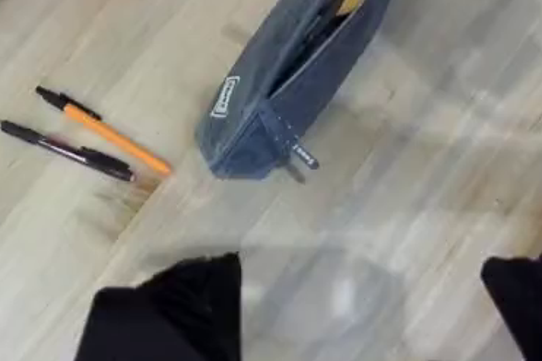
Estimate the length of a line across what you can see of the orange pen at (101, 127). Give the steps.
Real span ≈ 14.2 cm
Endpoints: (38, 88), (170, 169)
Apparent span = √((170 - 38)² + (169 - 88)²) = 155 px
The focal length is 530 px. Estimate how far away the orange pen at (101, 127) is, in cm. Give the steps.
Depth = focal length · real span / apparent span = 530 · 14.2 / 155 = 48.6 cm
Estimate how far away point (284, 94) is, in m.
0.402
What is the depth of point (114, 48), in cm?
49.9
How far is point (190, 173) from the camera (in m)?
0.488
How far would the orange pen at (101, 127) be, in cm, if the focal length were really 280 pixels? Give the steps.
Depth = focal length · real span / apparent span = 280 · 14.2 / 155 = 25.7 cm
